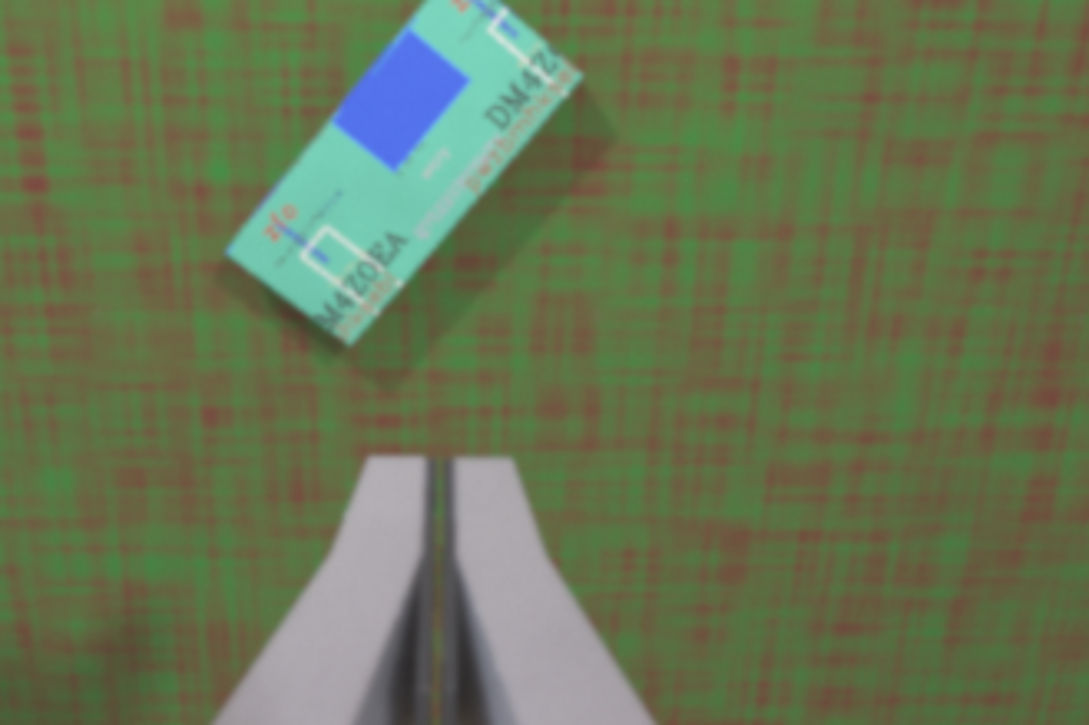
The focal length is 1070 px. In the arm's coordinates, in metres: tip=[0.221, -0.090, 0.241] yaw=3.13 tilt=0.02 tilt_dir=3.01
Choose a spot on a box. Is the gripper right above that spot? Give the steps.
Box: pixel (405, 157)
Where the gripper would land: (430, 130)
Gap right in the image ≈ -0.008 m
Gap up in the image ≈ -0.008 m
Image right, in the arm's axes = (cos(yaw), sin(yaw)) = (cos(3.13), sin(3.13)) = (-1.000, 0.012)
Image up, in the arm's axes = (-sin(yaw), cos(yaw)) = (-0.012, -1.000)
Move = gap right * image right + gap up * image up = -0.008 * (-1.000, 0.012) + (-0.008) * (-0.012, -1.000) = (0.008, 0.008) m
Target = tip + move = (0.221, -0.090) + (0.008, 0.008) = (0.229, -0.082) m
Distance to move = sqrt(0.008^2 + 0.008^2) = 0.011 m
Lined up (within 0.02 m)? 0.011 < 0.02, so yes
